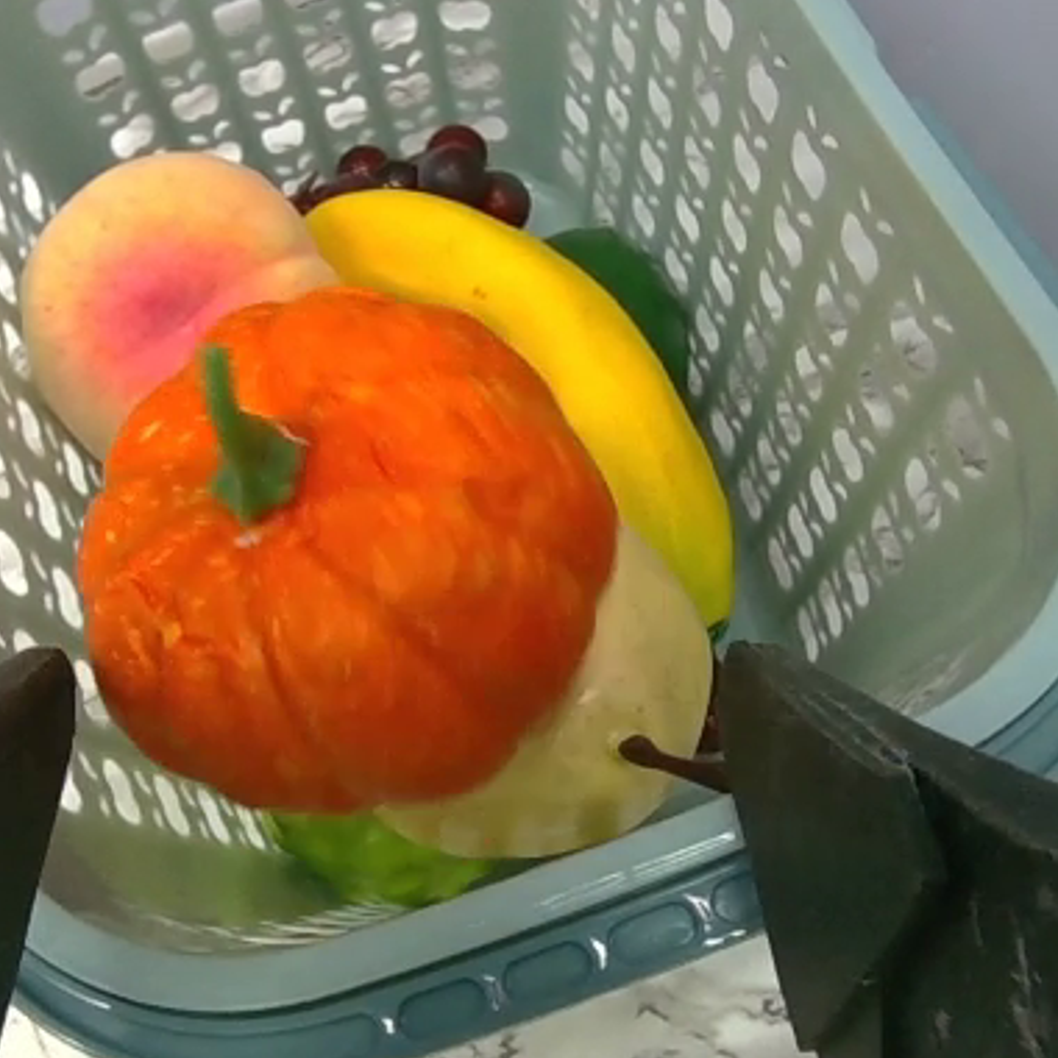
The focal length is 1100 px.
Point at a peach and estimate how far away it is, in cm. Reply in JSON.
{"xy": [148, 277], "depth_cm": 23.8}
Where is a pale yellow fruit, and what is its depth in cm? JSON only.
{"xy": [630, 694], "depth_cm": 18.8}
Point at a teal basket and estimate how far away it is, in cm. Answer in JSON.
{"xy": [942, 332], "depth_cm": 19.3}
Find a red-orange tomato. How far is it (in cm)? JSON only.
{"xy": [357, 541], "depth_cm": 16.0}
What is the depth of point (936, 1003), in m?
0.09
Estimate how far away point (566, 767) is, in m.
0.19
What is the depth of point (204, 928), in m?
0.17
